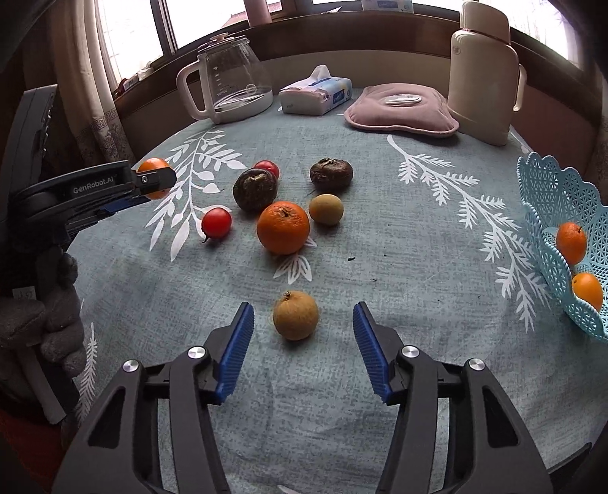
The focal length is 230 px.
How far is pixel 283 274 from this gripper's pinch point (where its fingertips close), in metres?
0.04

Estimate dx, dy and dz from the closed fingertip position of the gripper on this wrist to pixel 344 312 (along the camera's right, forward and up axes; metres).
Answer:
(0.025, 0.009, -0.002)

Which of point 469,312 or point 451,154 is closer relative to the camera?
point 469,312

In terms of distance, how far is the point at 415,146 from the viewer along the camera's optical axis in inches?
9.57

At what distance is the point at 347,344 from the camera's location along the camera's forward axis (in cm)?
12.5

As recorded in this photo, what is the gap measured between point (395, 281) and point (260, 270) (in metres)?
0.10

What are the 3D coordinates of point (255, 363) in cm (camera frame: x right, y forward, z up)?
(-2.6, 12.3, -6.6)

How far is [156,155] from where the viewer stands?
375 millimetres

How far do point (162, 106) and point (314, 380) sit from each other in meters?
0.96

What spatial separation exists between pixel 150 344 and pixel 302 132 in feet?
1.02

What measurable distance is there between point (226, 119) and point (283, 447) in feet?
1.74

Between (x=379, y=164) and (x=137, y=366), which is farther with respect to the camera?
(x=379, y=164)

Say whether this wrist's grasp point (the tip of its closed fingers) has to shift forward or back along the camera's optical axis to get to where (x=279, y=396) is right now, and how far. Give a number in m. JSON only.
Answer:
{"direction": "back", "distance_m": 0.021}

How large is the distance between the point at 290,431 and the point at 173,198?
282mm

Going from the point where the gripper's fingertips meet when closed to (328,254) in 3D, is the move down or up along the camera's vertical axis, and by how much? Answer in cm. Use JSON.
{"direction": "up", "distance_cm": 3.3}

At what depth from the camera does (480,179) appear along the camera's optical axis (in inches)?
7.71

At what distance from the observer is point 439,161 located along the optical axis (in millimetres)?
222

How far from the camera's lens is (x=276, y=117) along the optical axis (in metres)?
0.37

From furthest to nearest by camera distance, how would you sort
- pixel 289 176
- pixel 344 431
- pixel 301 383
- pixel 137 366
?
pixel 289 176
pixel 301 383
pixel 344 431
pixel 137 366

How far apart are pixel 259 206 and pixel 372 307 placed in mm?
130

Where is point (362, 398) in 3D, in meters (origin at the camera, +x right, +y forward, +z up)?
(0.032, 0.101, -0.078)

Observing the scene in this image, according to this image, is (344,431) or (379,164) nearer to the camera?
(344,431)

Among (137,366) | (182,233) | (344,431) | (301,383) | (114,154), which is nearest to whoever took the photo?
(137,366)

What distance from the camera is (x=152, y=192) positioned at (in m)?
0.17

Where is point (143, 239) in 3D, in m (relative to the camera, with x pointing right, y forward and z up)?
(-0.180, 0.222, 0.011)

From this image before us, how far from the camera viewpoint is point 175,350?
0.437 feet

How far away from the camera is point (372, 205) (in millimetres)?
193
